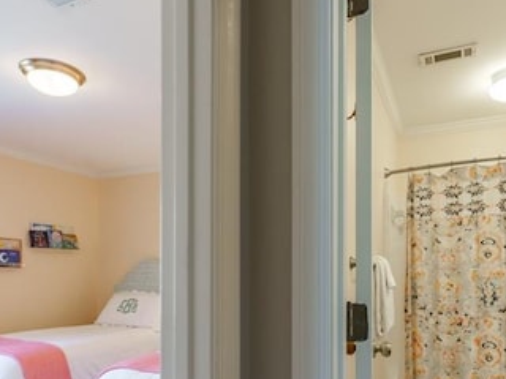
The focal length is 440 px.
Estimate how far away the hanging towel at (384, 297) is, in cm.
208.6
